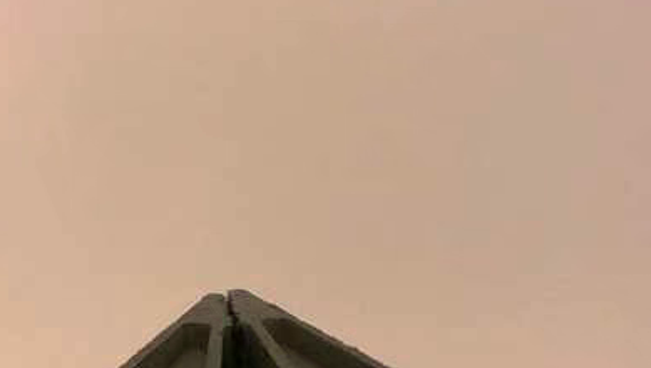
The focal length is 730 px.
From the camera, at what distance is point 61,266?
1.708 feet

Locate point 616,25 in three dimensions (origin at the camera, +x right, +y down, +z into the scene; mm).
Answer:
(190, -106, 534)

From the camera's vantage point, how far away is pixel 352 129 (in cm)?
52.5

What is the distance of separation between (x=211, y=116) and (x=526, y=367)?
311 mm

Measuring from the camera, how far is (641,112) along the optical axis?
21.77 inches

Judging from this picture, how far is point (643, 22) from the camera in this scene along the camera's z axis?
1.759 feet

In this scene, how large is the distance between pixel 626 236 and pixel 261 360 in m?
0.521

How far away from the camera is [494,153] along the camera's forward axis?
0.545 m

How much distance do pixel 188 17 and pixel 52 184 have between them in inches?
6.11

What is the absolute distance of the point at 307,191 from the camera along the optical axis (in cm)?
53.2

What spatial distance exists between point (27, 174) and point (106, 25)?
0.123 meters

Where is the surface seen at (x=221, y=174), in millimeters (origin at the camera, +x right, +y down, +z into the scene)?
(-76, -7, 520)

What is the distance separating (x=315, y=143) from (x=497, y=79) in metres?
0.131

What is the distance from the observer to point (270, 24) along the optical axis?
497 millimetres

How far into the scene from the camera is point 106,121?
49.7 cm

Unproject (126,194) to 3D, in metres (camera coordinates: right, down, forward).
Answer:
(-0.145, 0.008, 0.513)

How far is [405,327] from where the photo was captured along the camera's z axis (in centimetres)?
57.2

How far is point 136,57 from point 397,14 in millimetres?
179
